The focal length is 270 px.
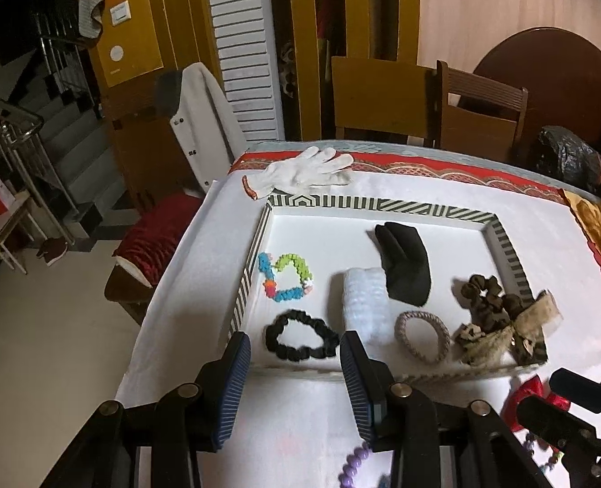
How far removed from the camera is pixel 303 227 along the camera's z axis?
14.41 inches

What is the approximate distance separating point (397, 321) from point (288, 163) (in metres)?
0.327

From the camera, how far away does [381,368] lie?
8.8 centimetres

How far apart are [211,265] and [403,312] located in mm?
236

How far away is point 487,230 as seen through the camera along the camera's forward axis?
0.338 m

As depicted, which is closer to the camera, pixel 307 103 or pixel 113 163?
pixel 307 103

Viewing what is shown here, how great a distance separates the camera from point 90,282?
130.7cm

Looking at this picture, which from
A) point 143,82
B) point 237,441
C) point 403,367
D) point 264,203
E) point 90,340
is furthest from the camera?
point 90,340

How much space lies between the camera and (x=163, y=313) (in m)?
0.288

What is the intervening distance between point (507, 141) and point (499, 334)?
3.040 ft

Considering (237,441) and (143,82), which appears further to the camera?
(143,82)

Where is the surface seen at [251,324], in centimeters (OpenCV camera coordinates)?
(-5.2, 8.3, 27.3)

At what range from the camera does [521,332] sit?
0.197 metres

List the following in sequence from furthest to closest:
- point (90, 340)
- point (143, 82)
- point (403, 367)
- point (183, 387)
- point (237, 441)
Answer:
point (90, 340)
point (143, 82)
point (403, 367)
point (237, 441)
point (183, 387)

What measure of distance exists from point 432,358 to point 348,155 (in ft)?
1.198

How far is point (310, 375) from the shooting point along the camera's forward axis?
21.1cm

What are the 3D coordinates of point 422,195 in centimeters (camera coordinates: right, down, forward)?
(19.9, -8.2, 41.3)

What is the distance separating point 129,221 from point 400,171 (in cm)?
182.7

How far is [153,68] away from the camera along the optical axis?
729 mm

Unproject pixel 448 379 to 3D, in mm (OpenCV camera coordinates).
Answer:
(138, 122, 203)

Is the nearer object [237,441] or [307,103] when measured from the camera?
[237,441]

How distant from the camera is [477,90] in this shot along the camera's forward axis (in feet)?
2.203

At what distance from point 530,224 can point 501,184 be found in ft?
0.392
